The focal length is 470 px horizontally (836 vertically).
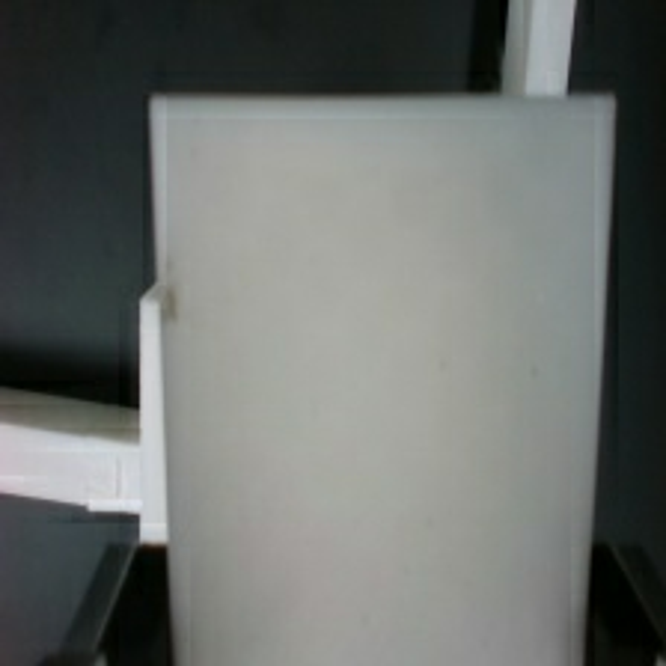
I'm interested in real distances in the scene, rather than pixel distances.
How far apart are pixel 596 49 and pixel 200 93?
208 millimetres

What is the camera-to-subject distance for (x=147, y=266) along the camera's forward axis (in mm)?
250

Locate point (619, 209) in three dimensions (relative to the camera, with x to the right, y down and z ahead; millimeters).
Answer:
(156, -37, 261)

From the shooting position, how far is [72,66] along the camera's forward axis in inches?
9.27

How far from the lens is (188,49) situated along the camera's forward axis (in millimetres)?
238

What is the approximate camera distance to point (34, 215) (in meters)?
0.242

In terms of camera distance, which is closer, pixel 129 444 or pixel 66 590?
pixel 129 444

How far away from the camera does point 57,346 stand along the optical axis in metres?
0.250

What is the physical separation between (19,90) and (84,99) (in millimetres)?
32

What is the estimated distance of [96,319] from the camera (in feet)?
0.822

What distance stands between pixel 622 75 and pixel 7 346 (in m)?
0.337

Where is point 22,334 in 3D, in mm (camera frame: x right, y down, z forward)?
(-166, 2, 248)

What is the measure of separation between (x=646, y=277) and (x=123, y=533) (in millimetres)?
306

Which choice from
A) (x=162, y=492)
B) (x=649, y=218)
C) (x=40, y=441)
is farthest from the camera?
(x=649, y=218)

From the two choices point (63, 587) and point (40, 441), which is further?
point (63, 587)

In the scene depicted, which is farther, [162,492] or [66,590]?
[66,590]

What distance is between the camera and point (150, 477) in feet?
0.401

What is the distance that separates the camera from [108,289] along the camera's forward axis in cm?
24.9

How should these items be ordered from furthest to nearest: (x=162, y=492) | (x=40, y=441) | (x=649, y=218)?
(x=649, y=218), (x=40, y=441), (x=162, y=492)

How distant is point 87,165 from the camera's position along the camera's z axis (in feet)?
0.792

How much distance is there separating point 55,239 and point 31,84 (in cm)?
4.4

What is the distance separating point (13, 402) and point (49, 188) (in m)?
0.064

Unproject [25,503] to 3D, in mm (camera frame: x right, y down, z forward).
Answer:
(-172, 55, 259)
